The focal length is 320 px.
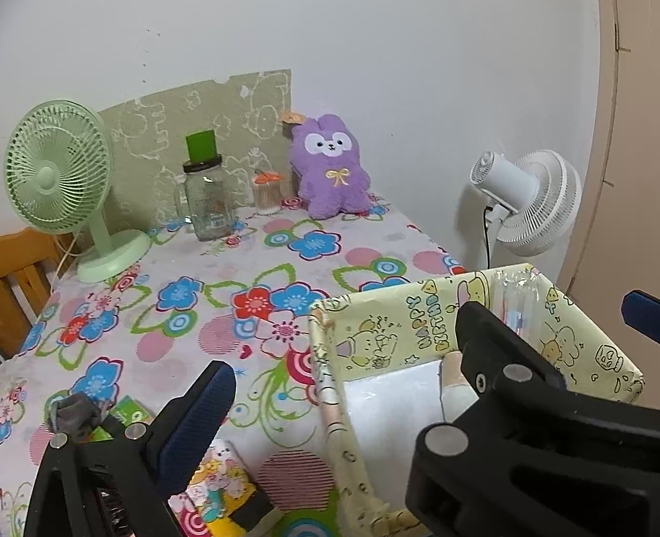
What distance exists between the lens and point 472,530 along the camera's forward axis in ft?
0.120

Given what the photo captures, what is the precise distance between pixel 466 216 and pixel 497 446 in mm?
914

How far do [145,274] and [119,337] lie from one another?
0.488 feet

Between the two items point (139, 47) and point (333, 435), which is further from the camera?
point (139, 47)

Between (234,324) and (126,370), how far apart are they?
14.4 centimetres

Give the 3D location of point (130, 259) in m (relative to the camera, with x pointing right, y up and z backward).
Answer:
(-0.365, 0.017, -0.498)

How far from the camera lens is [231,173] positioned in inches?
24.93

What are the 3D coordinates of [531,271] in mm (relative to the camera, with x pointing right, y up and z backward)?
(170, -2, -232)

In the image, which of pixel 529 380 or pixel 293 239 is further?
pixel 293 239

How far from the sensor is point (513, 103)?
70.1 cm

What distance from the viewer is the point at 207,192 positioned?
0.500 m

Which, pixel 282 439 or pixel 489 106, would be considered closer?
pixel 282 439

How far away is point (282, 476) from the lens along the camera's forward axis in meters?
0.202

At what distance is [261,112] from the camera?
1.926 ft

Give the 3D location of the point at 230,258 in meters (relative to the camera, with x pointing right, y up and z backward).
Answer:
(-0.156, 0.016, -0.485)

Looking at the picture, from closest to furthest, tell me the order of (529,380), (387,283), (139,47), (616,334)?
(529,380), (387,283), (139,47), (616,334)

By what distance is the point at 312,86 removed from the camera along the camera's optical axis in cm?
58.5

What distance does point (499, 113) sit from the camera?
0.711 meters

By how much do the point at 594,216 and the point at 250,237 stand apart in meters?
1.167

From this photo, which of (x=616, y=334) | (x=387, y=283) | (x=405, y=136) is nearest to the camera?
(x=387, y=283)

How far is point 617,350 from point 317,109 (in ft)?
2.133

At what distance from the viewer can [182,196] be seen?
62.4 centimetres

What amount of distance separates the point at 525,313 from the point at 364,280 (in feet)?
0.730
